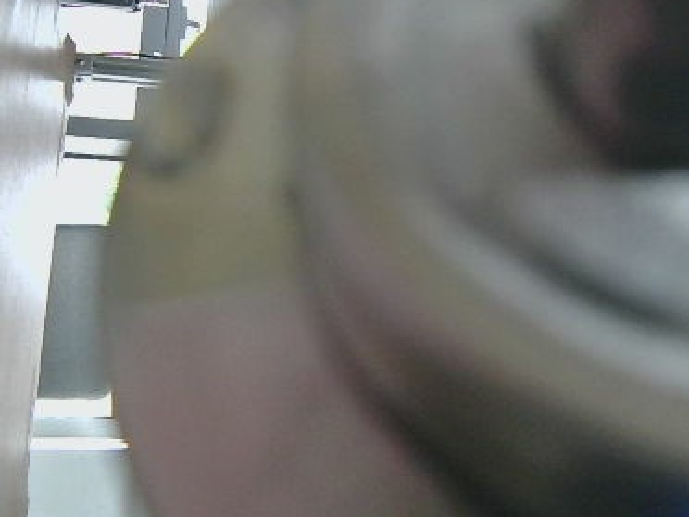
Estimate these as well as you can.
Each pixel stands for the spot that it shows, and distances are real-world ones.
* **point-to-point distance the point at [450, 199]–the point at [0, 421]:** 818 mm.
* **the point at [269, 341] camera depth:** 151 mm.
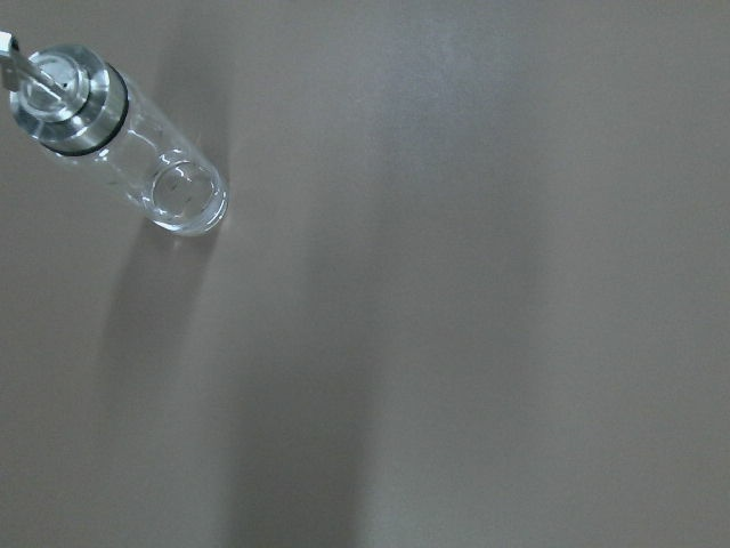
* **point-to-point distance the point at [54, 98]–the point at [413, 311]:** 256 mm.
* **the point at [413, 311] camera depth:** 391 mm.
